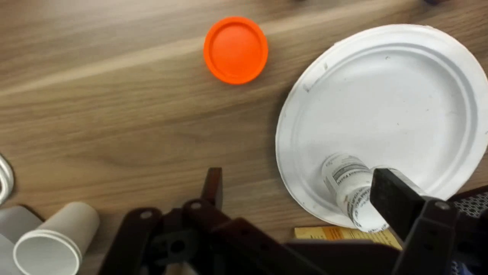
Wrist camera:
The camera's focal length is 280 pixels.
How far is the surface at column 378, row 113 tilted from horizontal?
About 1°

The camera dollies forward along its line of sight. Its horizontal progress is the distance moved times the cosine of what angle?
About 70°

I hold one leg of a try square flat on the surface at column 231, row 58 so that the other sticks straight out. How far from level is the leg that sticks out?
About 88°

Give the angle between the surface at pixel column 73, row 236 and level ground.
About 77°

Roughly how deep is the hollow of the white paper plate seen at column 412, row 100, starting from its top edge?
About 0.9 in

